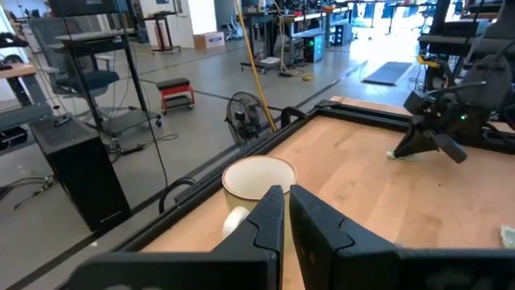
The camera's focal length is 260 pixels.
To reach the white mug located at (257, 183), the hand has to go left.
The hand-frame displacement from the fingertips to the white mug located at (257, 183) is 1.3 cm left, 10.6 cm down and 21.3 cm forward.
